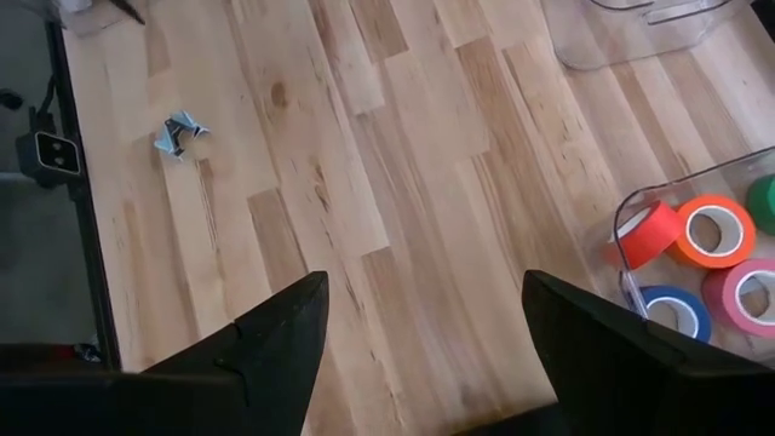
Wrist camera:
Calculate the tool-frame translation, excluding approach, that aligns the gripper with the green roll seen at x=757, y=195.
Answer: right: 30.3 cm / down: 4.4 cm
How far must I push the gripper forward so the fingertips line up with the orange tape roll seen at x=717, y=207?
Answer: roughly 21.4 cm
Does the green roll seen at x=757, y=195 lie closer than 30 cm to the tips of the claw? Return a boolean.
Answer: false
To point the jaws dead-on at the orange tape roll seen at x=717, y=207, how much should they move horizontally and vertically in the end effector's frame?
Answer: right: 26.1 cm / down: 5.1 cm
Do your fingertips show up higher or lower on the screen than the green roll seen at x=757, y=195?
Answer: lower
